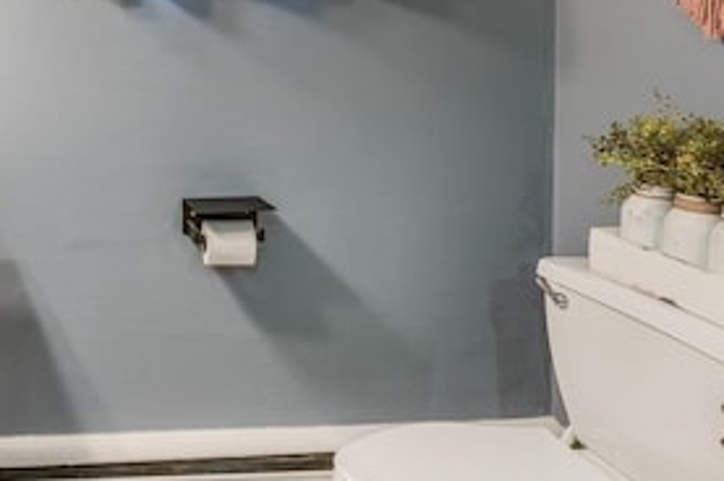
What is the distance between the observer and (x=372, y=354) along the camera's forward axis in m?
2.57

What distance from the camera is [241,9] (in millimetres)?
2334

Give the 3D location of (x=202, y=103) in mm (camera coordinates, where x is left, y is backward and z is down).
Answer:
(369, -2354, -317)

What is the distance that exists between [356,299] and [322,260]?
5.1 inches

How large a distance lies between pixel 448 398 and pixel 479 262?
34cm

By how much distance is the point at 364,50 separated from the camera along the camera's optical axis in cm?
243

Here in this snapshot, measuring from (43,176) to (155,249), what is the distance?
314mm

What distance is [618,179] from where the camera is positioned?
7.85 ft

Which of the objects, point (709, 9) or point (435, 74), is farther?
point (435, 74)

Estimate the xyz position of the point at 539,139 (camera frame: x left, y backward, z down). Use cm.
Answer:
(-42, -259, -25)

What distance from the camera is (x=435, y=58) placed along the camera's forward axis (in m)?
2.48

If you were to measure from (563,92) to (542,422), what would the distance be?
81 centimetres

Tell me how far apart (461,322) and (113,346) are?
0.85 metres

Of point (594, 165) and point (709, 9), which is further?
point (594, 165)

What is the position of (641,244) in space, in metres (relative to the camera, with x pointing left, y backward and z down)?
(-0.49, -1.98, 0.00)

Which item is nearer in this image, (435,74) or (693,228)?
(693,228)

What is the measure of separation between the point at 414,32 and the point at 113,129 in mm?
747

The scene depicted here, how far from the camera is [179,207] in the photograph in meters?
2.37

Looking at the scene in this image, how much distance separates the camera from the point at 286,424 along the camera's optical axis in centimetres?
253

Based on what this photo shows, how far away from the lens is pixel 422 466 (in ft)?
6.17

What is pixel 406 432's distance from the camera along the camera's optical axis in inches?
79.8
